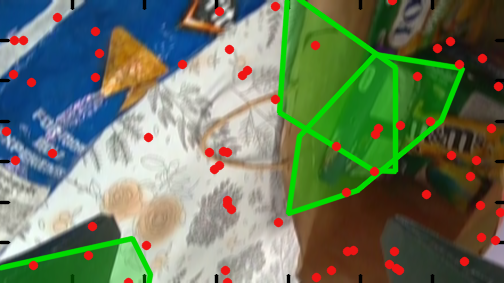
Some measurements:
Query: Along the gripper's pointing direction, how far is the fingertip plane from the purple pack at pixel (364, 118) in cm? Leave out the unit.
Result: 22.2
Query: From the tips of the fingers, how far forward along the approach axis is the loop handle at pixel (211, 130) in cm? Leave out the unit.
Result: 14.5
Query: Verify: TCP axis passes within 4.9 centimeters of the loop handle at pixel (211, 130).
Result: no
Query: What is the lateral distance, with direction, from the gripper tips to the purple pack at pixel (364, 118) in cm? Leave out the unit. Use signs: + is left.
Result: -10.3
